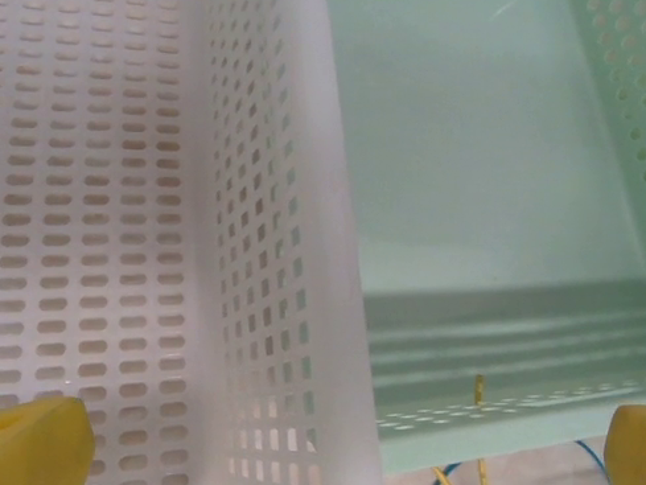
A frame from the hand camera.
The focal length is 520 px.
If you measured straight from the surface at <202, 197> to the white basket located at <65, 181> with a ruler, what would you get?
61 mm
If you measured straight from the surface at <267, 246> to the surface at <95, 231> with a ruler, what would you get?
95 mm
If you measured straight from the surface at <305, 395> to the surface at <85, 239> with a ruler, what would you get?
136 mm
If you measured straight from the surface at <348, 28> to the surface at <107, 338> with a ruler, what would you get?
220 mm
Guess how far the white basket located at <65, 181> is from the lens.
242 mm
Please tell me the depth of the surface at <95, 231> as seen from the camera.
237 mm
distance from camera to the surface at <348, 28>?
313 mm
